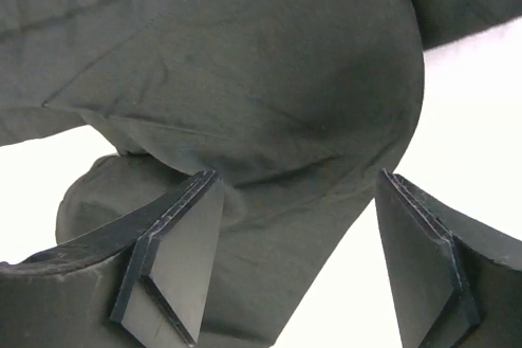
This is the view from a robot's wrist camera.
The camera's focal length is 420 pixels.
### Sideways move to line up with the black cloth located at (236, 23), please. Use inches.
0.8 inches left to line up with the black cloth located at (236, 23).

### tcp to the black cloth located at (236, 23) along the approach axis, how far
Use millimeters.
Close to 44 millimeters.

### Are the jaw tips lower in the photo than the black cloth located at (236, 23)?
Yes.

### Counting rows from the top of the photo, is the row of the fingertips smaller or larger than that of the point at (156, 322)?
The row number is smaller for the fingertips.

